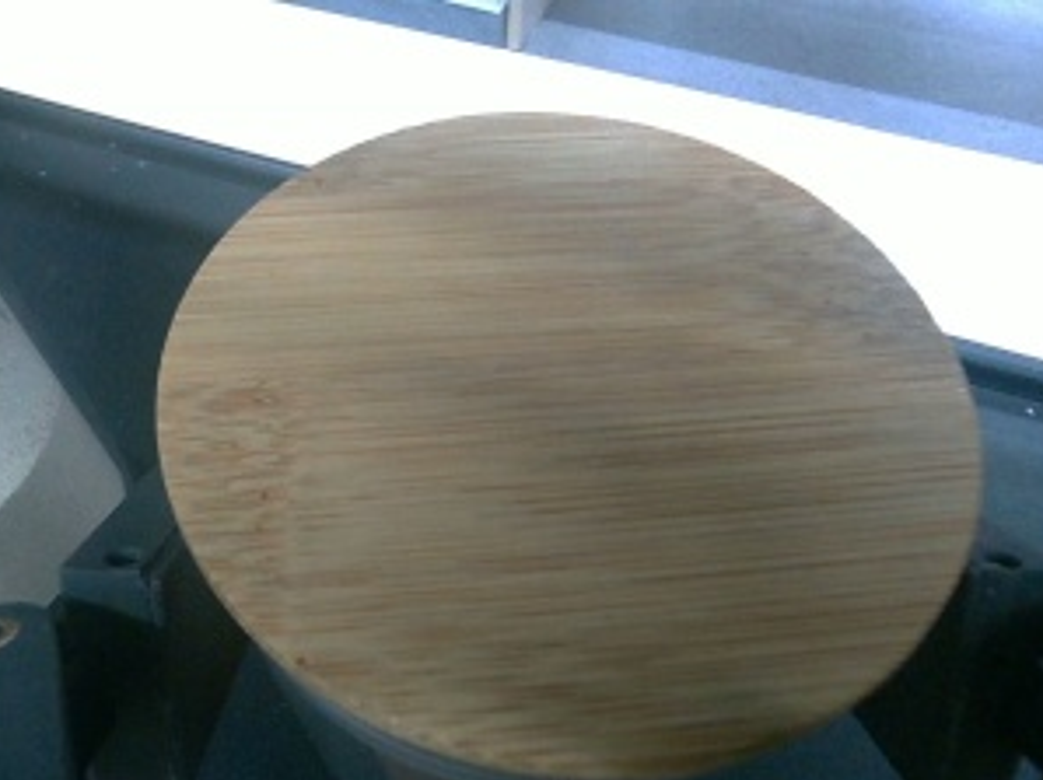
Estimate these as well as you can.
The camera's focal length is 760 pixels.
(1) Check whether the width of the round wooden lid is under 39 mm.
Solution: No
